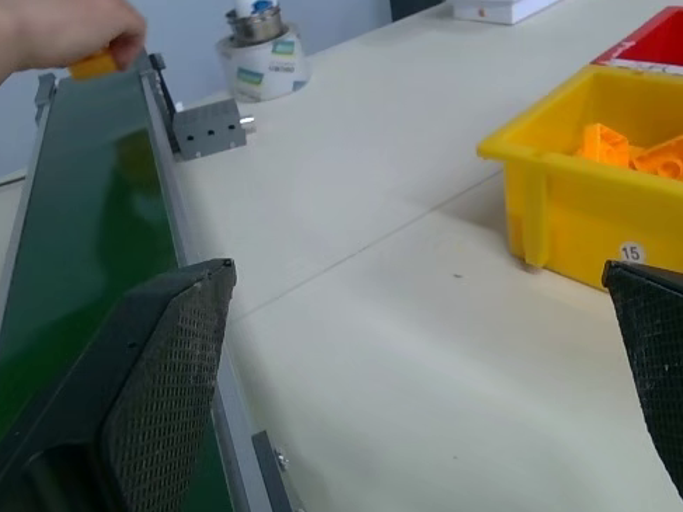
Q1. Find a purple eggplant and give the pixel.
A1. I don't see the purple eggplant anywhere in the frame.

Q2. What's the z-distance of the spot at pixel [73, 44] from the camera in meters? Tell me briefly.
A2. 0.343 meters from the camera.

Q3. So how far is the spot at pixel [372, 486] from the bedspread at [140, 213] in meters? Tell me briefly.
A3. I don't see the bedspread anywhere in the frame.

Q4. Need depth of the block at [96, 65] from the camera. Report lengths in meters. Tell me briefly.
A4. It's roughly 0.393 meters from the lens.

